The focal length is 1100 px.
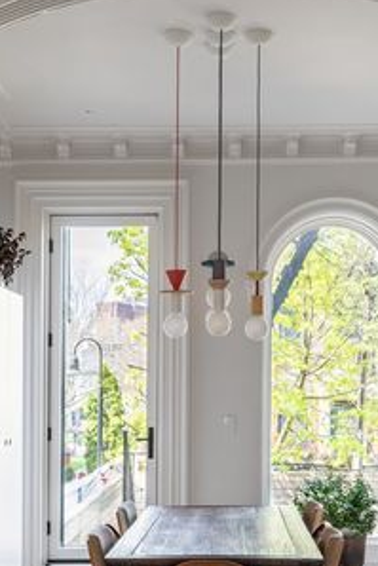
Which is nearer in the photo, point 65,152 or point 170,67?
point 170,67

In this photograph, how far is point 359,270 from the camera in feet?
26.1

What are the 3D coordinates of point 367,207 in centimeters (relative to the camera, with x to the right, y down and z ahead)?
(127, -53, 772)

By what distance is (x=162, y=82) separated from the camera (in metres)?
6.46

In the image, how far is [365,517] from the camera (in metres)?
7.46

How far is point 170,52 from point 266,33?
2.01 feet

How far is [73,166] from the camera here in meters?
7.80

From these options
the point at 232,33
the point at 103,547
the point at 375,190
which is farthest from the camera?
the point at 375,190

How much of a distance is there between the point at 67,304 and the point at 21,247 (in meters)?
0.52

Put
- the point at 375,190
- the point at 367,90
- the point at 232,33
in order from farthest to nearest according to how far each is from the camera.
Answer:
1. the point at 375,190
2. the point at 367,90
3. the point at 232,33

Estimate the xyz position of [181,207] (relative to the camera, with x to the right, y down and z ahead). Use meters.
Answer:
(-0.05, -0.53, 7.74)

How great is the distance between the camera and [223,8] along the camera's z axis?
524cm

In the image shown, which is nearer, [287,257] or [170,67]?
[170,67]

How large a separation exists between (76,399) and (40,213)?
4.42 feet

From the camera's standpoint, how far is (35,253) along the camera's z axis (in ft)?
25.5

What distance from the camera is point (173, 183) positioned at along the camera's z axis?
7720mm

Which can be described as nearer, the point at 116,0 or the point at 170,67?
the point at 116,0

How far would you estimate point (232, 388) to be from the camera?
7.70 m

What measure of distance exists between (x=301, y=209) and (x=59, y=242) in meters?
1.74

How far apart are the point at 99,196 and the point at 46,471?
78.0 inches

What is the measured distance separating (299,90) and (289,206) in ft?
4.26

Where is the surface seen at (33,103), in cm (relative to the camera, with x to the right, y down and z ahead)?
(-98, -113, 698)

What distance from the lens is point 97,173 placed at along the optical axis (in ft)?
25.5
